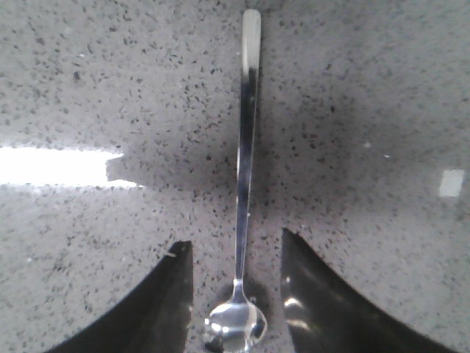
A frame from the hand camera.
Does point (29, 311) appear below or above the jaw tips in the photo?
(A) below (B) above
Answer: (A)
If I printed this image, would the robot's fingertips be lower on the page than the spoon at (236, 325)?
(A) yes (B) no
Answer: (B)
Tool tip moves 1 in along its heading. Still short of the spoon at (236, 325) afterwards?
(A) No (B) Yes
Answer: (B)
